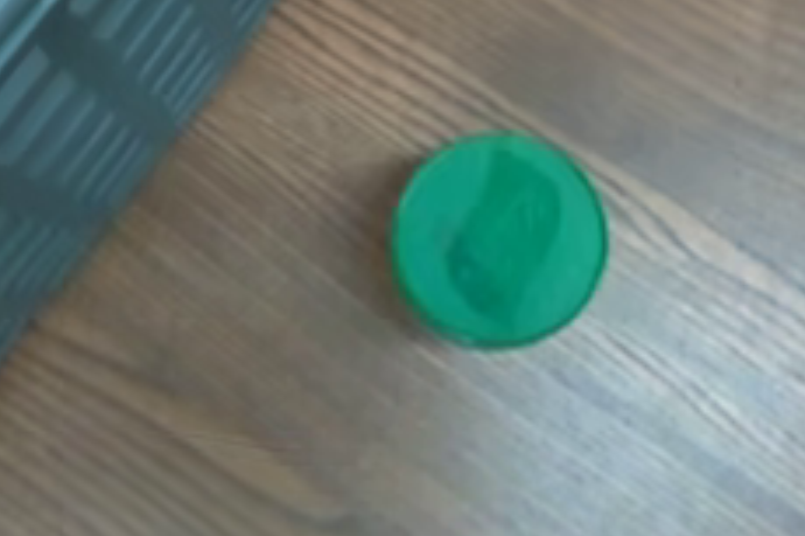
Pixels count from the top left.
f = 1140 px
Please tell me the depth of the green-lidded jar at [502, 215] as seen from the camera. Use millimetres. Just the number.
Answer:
349
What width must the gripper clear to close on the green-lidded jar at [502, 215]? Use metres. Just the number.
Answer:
0.065
